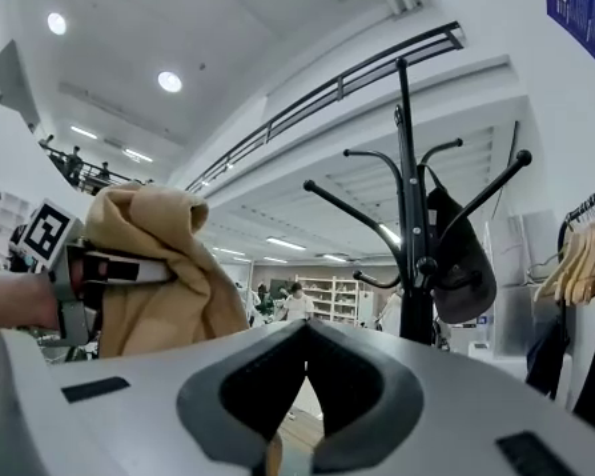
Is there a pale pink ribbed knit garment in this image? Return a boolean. false
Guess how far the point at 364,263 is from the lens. Roughly 5.19m.
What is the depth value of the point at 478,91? Roughly 0.75m from the viewpoint.
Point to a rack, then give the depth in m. 406,211, 0.32m
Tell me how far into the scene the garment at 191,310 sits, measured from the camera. The camera is 0.22m from the garment at 191,310.
